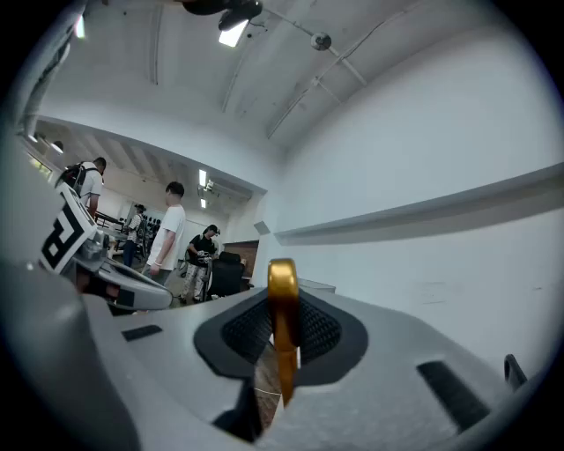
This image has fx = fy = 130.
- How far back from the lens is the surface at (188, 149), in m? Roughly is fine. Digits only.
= 1.5
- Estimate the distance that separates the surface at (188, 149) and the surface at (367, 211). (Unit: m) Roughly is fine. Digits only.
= 2.2
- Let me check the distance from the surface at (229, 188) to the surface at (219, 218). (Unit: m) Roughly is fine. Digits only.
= 3.5
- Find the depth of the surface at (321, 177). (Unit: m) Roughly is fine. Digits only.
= 1.3
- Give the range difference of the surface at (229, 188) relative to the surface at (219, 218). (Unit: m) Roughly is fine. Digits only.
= -2.9
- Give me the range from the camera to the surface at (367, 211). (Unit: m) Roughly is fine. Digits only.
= 0.8
